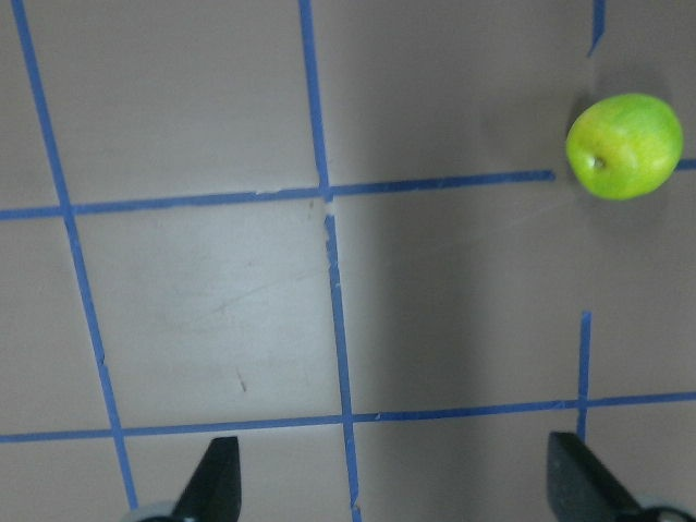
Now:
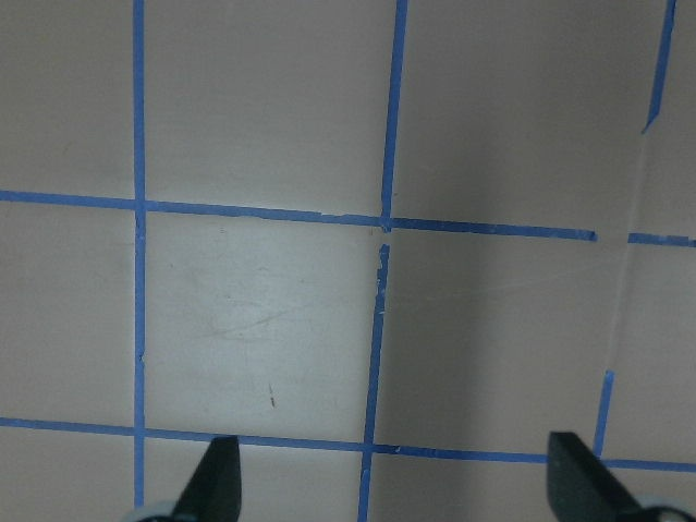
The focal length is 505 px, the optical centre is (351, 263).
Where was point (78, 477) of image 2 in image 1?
[69, 482]
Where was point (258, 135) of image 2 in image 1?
[174, 117]
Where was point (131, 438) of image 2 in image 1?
[110, 440]
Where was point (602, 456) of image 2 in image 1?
[589, 397]
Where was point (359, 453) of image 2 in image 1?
[340, 425]
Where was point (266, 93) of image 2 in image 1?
[173, 69]
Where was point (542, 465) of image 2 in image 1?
[525, 413]
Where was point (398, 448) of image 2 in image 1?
[378, 415]
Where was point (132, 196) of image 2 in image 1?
[56, 203]
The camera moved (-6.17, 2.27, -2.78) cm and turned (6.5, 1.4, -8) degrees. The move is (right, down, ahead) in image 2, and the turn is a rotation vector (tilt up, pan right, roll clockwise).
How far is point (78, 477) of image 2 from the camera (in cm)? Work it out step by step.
Match in image 1: (69, 482)
Lens distortion: small
Without the rotation = (69, 482) rotated by (-6.5, -1.4, 8) degrees = (3, 511)
Shift in x = 3 - 78 = -75 px
Pixels from centre = 3 - 351 = -348 px
Depth = (focal length * move right - pixels from centre * move ahead) / shift = (505 * (-6.17) - (-348) * (-2.78)) / (-75) = (-3115.85 - 967.44) / (-75) = -4083.29 / (-75) = 54.4 cm
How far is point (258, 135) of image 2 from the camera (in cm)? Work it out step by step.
Match in image 1: (174, 117)
Lens distortion: small
Without the rotation = (174, 117) rotated by (-6.5, -1.4, 8) degrees = (183, 153)
Shift in x = 183 - 258 = -75 px
Pixels from centre = 183 - 351 = -168 px
Depth = (focal length * move right - pixels from centre * move ahead) / shift = (505 * (-6.17) - (-168) * (-2.78)) / (-75) = (-3115.85 - 467.04) / (-75) = -3582.89 / (-75) = 47.8 cm
